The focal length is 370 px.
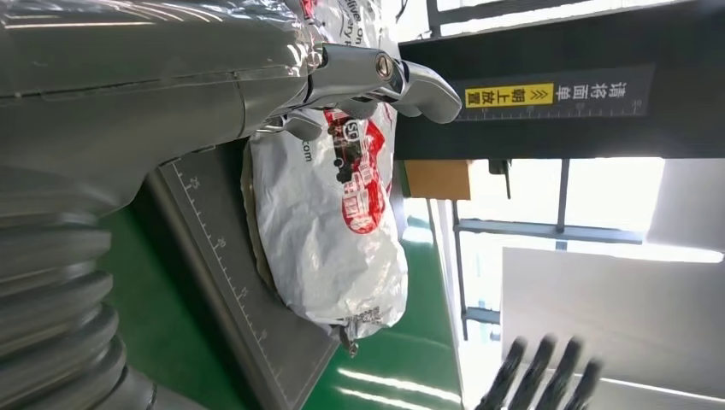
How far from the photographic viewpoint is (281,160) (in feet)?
0.809

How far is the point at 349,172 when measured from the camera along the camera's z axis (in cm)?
26.0

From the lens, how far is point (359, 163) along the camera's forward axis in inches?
10.24

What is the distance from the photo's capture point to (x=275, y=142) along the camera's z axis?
242 mm

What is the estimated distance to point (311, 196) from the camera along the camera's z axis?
265 millimetres

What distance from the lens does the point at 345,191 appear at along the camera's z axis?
0.266 m
